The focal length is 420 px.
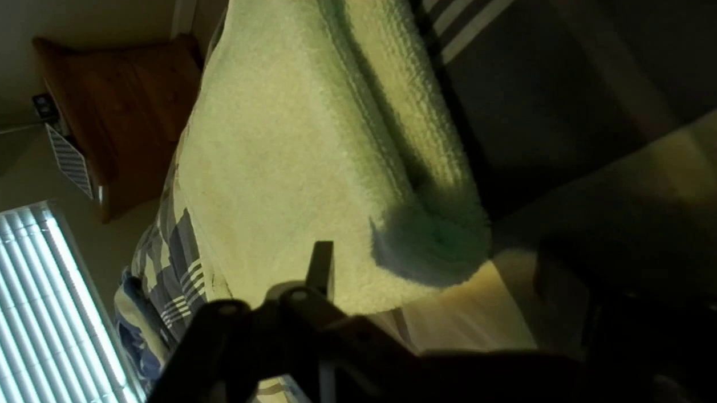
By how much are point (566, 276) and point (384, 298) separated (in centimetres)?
7.8

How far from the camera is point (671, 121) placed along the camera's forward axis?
4.67 inches

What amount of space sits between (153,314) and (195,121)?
958 millimetres

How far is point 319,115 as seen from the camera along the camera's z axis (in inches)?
7.39

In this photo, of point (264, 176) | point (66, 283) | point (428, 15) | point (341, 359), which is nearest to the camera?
point (341, 359)

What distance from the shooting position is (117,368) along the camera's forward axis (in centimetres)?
200.9

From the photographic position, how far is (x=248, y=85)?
9.50 inches

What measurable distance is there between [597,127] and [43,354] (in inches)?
95.70

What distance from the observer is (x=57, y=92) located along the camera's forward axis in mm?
1821

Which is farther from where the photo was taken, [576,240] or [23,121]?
[23,121]

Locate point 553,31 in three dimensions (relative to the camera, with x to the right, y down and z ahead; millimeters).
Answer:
(63, -55, 136)

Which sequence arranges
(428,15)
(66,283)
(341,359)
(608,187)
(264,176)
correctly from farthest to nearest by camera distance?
(66,283) → (264,176) → (428,15) → (608,187) → (341,359)

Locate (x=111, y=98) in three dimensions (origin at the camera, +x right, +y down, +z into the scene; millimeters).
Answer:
(-1132, -473, 1929)

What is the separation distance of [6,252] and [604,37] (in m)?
2.507

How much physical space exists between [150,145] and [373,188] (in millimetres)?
2023

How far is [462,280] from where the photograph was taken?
0.504 ft

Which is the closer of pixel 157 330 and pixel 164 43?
pixel 157 330

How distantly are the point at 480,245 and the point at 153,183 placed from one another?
2.147 metres

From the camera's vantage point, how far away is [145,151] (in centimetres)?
190.4

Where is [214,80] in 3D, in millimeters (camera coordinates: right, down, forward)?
(-97, -81, 282)

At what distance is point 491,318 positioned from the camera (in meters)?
0.187

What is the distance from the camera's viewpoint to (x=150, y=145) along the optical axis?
1927mm

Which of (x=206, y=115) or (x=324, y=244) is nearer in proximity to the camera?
(x=324, y=244)
